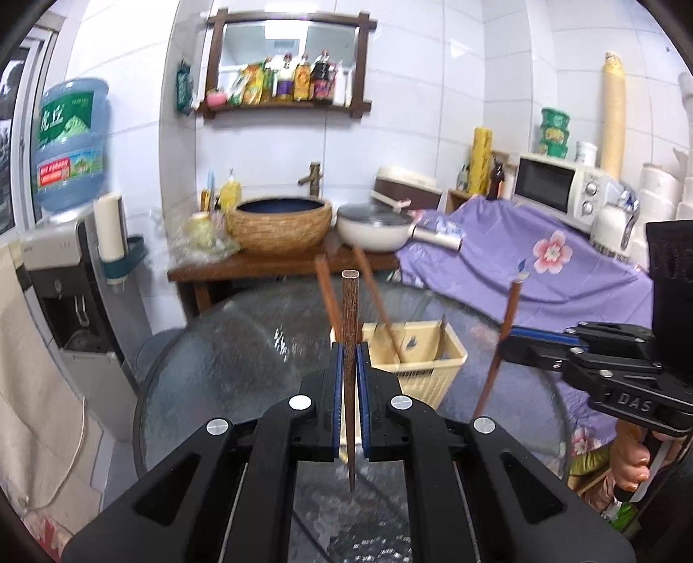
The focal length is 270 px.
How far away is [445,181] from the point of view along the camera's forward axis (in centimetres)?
131.7

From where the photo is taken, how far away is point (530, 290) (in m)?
0.748

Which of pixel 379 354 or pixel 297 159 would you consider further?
pixel 297 159

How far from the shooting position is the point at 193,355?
0.435 metres

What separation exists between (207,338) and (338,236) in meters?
0.706

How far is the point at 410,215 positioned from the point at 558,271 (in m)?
0.607

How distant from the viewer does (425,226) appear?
929 millimetres

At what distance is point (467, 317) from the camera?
0.612 m

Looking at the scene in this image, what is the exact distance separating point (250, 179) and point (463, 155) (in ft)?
3.668

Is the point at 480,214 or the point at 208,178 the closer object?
the point at 208,178

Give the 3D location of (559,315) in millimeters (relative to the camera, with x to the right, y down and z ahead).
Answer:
(661, 107, 638)

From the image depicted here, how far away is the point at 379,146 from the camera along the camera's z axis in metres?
1.158

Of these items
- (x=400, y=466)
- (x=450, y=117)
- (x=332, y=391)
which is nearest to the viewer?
(x=332, y=391)

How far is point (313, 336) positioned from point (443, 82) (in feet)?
4.515

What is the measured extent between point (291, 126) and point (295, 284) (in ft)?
2.488

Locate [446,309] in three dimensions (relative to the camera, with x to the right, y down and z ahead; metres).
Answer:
(0.250, 0.070, 0.641)

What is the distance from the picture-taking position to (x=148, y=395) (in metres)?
0.328

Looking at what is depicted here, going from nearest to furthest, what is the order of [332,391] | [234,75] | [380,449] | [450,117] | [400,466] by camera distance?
1. [380,449]
2. [332,391]
3. [400,466]
4. [234,75]
5. [450,117]

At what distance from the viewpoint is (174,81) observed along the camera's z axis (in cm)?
56.7

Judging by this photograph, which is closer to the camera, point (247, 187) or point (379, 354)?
point (379, 354)

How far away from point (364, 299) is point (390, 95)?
101.4cm

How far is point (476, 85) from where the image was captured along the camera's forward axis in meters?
1.081

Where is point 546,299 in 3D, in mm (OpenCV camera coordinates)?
(641, 58, 691)
